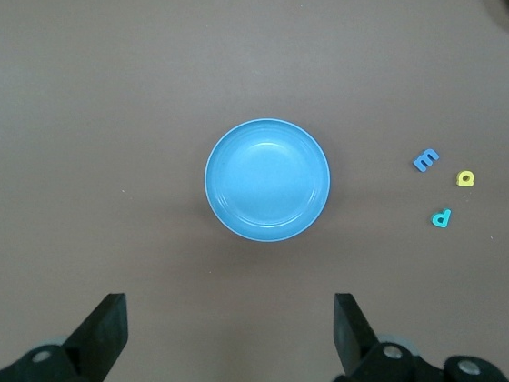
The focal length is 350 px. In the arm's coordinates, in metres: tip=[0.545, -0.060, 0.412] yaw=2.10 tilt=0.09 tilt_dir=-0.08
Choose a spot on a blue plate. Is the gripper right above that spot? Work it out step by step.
Blue plate: pixel (267, 179)
Spot straight below the gripper: (260, 165)
Gap right in the picture ≈ 0.011 m
Gap up in the picture ≈ -0.024 m
Picture right, in the arm's axes = (cos(yaw), sin(yaw)) = (cos(2.10), sin(2.10)) = (-0.505, 0.863)
Picture up, in the arm's axes = (-sin(yaw), cos(yaw)) = (-0.863, -0.505)
Move = gap right × picture right + gap up × picture up = 0.011 × (-0.505, 0.863) + (-0.024) × (-0.863, -0.505) = (0.015, 0.022) m
Target = tip + move = (0.545, -0.060) + (0.015, 0.022) = (0.560, -0.038) m
Distance to move = √(0.015² + 0.022²) = 0.027 m
Lined up (within 0.02 m)? 0.027 ≥ 0.02, so no
